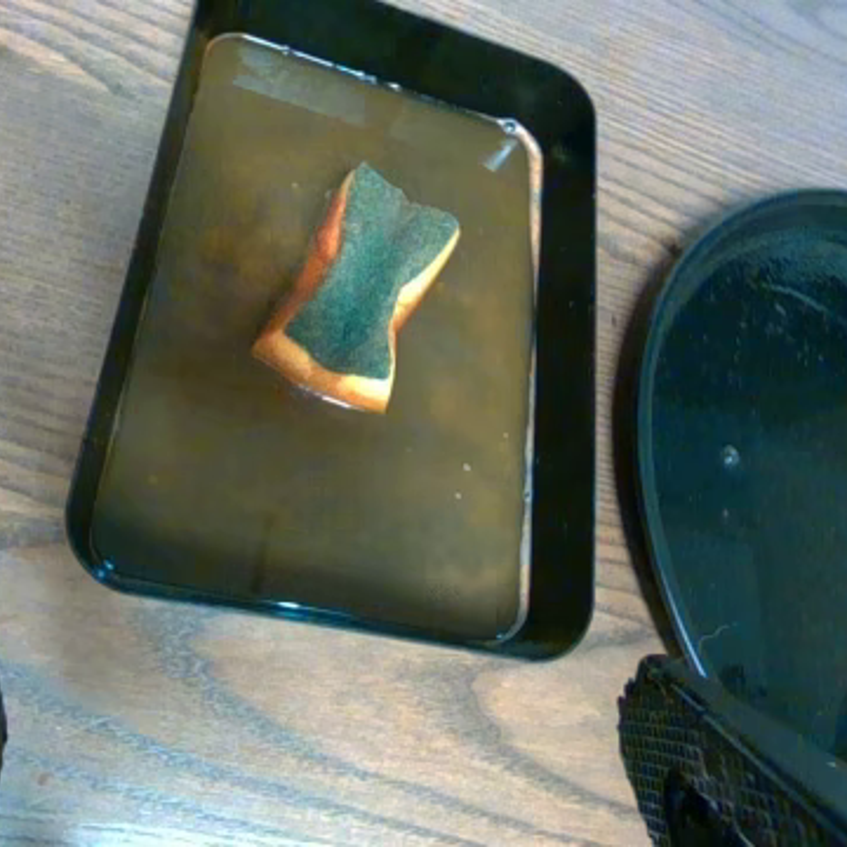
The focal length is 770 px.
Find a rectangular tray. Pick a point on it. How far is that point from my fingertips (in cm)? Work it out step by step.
Where the fingertips would meet: pixel (306, 696), depth ≈ 9.5 cm
Rectangular tray: pixel (351, 34), depth ≈ 34.3 cm
Ahead = object depth − fingertip depth = 34.3 − 9.5 = 24.8 cm
Right of the fingertips ≈ 1.8 cm
Down from the fingertips ≈ -21.0 cm
Distance = √(ahead² + right² + down²) = √(24.8² + 1.8² + (-21.0)²) = 32.5 cm
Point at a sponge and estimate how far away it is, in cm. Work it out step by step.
Pixel: (384, 243)
Edges: (307, 261), (409, 315)
Size in pixels = √((409 − 307)² + (315 − 261)²) = 115 px
Real size ≈ 4.6 cm
Depth = focal length × real size / size in pixels = 770 × 4.6 / 115 = 30.8 cm
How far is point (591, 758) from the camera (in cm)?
29.8
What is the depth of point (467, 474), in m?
0.316
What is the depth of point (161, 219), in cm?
30.6
